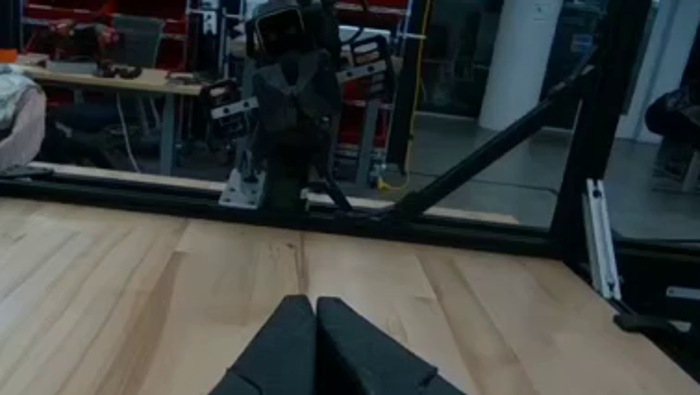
The point at [421, 6] vs the point at [297, 89]: is the first one nearer the camera?
(A) No (B) Yes
Answer: A
dist the point at [132, 93] to the point at [363, 78]?
(A) 110.4 cm (B) 28.5 cm (C) 217.5 cm (D) 56.1 cm
Answer: C
depth from camera for the point at [363, 78]
(A) 112.4 cm (B) 60.7 cm (C) 32.8 cm
Answer: B
what's the real distance the point at [297, 89] to the point at [473, 121]
(A) 489.2 cm (B) 261.4 cm
Answer: A
Would the point at [69, 169] be farther from the viewpoint than the point at [132, 93]?
(A) No (B) Yes
Answer: A
